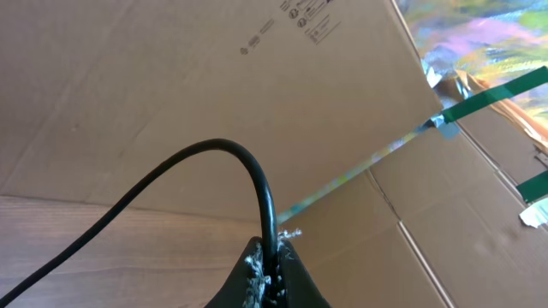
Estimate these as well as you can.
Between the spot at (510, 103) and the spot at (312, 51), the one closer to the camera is the spot at (312, 51).
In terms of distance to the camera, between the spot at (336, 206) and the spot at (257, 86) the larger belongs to the spot at (336, 206).
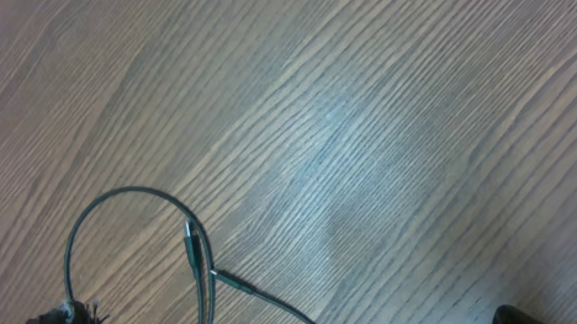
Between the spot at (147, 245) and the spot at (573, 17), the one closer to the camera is the spot at (573, 17).
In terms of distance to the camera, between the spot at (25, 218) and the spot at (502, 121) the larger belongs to the spot at (25, 218).
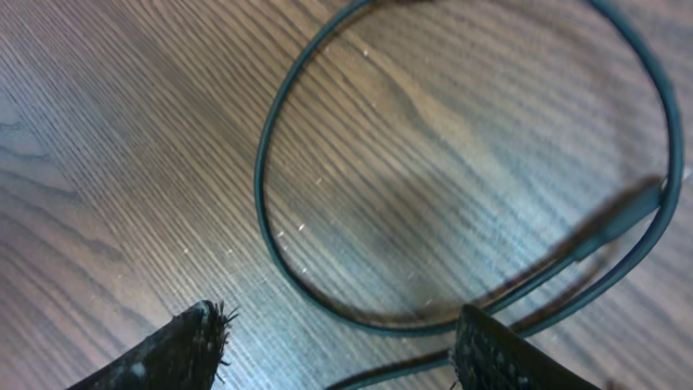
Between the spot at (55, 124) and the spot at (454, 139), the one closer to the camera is the spot at (454, 139).
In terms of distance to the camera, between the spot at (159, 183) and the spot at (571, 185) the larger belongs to the spot at (159, 183).
